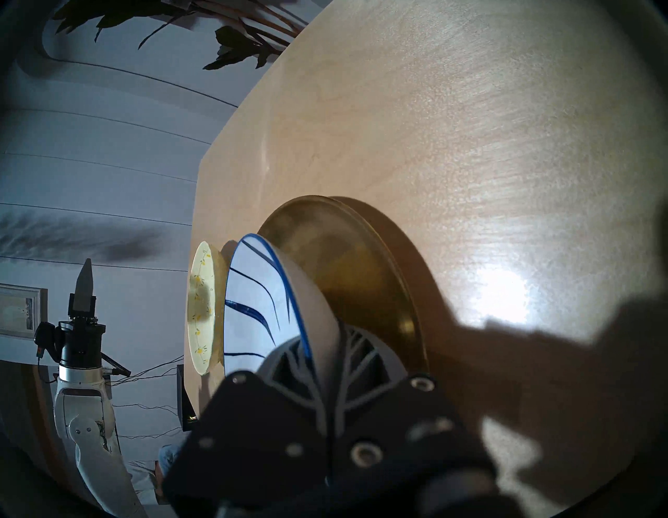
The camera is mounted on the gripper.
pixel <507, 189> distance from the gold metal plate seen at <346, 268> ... 9.1 cm
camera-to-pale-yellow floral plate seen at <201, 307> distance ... 40.0 cm
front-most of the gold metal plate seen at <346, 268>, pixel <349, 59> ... The gold metal plate seen at <346, 268>
